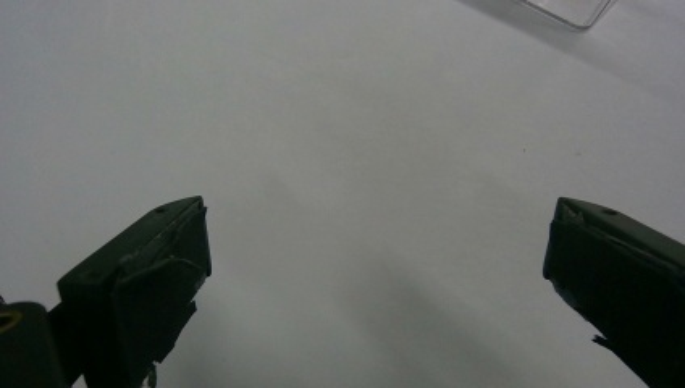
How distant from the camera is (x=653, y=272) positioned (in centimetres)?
6.1

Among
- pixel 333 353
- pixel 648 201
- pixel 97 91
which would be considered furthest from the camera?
pixel 97 91

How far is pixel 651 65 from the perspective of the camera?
192 millimetres

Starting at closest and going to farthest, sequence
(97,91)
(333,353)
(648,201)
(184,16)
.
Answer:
(333,353) < (648,201) < (97,91) < (184,16)

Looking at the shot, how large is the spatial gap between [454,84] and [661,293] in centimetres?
15.0

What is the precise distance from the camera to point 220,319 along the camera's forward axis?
0.14 meters

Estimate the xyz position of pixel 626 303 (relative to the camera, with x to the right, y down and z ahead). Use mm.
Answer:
(54, 21, 67)

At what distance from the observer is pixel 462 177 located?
166 millimetres

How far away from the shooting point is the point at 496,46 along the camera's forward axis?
201 millimetres

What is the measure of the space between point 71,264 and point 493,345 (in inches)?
7.06

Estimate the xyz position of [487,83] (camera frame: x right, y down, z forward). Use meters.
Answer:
(0.079, -0.060, 0.189)

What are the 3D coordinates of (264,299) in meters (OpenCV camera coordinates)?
(-0.032, 0.044, 0.144)

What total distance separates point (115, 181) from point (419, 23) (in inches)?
7.38

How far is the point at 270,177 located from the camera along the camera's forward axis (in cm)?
16.8

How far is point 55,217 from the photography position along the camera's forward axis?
0.16 meters

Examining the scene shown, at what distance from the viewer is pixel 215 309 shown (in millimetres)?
143

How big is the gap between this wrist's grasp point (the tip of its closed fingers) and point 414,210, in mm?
52

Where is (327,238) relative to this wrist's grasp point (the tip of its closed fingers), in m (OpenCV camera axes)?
(-0.015, 0.013, 0.042)

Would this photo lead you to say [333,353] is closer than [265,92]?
Yes

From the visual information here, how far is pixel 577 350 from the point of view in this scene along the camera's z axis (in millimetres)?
134

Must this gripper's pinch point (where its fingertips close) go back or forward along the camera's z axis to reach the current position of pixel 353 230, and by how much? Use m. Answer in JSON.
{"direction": "forward", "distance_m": 0.043}

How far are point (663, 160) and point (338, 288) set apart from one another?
0.547 ft

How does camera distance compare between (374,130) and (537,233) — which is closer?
(537,233)

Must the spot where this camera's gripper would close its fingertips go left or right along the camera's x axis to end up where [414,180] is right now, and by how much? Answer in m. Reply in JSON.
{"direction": "right", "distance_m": 0.025}

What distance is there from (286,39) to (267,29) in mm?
15

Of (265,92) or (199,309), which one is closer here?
(199,309)
